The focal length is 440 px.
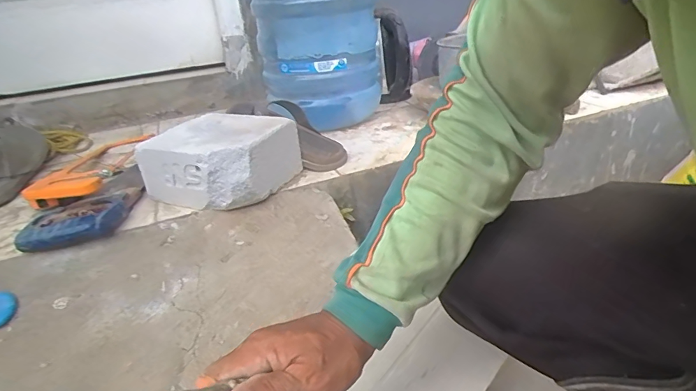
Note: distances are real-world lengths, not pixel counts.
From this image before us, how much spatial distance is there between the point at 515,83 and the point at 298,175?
0.476 m

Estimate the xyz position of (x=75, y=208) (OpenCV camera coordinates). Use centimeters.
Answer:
(-41.7, 2.0, 66.7)

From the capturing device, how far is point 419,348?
0.516m

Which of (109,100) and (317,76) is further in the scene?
(109,100)

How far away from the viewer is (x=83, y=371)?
0.496 m

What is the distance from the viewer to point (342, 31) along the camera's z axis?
0.875 metres

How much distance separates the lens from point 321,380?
0.985 feet

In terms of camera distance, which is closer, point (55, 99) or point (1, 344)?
point (1, 344)

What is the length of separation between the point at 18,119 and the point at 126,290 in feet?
2.327

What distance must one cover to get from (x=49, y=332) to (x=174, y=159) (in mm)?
271

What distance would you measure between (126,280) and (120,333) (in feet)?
0.268

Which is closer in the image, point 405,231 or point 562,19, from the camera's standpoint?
point 562,19

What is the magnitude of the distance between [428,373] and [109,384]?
1.176 ft

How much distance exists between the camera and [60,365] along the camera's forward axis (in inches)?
19.71

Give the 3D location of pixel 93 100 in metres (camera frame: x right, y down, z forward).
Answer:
(-0.636, -0.238, 1.086)

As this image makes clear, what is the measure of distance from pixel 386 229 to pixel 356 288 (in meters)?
0.057

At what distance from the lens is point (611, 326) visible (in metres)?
0.349

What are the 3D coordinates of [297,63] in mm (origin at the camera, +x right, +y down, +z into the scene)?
(-103, -269, 888)

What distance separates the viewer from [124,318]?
1.798 ft

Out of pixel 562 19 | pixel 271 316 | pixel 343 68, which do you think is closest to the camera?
pixel 562 19

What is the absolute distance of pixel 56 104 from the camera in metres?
1.046

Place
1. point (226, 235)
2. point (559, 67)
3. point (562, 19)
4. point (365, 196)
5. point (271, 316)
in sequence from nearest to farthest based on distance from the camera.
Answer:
1. point (562, 19)
2. point (559, 67)
3. point (271, 316)
4. point (226, 235)
5. point (365, 196)

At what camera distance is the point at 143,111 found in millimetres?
1136
